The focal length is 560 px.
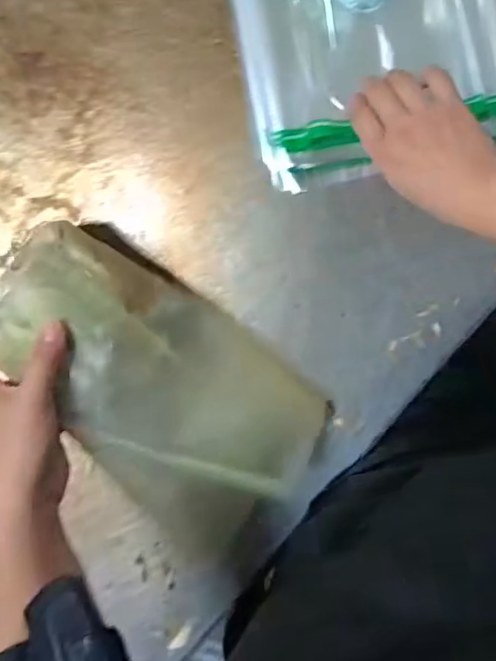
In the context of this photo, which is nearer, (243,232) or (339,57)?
(339,57)

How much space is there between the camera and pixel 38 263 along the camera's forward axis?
0.441 meters

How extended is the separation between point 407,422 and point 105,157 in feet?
1.243

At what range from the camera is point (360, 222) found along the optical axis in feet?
1.657

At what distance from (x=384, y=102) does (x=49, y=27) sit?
0.325 m

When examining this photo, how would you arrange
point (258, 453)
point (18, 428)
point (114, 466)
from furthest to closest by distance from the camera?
point (258, 453) > point (114, 466) > point (18, 428)

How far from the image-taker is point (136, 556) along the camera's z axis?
577mm

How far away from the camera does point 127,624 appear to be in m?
0.584

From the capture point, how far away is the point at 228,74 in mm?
495

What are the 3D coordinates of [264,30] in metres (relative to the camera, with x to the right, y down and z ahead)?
(0.014, -0.270, 0.461)

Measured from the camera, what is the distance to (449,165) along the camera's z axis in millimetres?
389

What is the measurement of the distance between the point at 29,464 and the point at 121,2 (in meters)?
0.398

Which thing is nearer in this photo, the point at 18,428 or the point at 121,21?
the point at 18,428

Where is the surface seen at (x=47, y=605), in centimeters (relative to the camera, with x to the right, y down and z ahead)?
(-10.9, 14.6, 36.9)

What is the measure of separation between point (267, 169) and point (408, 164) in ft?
0.463

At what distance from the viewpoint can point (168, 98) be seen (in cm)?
50.6

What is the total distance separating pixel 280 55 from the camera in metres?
0.462

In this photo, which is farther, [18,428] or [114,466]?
[114,466]

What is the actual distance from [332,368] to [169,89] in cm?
30.3

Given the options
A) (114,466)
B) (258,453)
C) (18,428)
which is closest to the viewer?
(18,428)

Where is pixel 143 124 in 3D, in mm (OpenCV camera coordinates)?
(-98, -196, 509)

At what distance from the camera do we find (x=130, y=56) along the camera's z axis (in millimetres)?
499

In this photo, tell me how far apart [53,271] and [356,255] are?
26.0 cm
